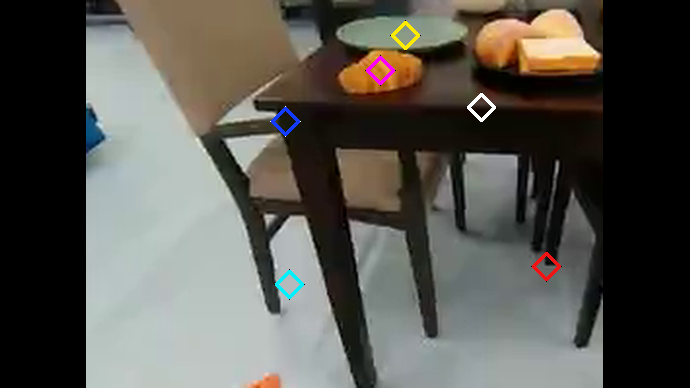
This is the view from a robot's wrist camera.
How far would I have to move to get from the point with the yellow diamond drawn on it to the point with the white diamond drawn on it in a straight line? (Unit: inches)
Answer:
14.5 inches
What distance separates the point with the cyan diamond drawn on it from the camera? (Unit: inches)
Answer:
60.9 inches
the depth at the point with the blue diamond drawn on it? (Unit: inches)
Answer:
30.5 inches
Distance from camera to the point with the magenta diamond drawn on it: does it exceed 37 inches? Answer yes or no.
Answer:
No
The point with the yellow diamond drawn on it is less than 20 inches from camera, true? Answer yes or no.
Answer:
No
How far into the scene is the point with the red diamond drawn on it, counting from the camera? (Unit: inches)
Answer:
54.2 inches
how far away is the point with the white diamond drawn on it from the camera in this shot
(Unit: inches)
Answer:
26.5 inches
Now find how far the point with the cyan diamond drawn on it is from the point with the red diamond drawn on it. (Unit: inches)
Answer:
32.3 inches
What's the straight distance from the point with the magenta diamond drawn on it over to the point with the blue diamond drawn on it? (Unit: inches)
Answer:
6.3 inches
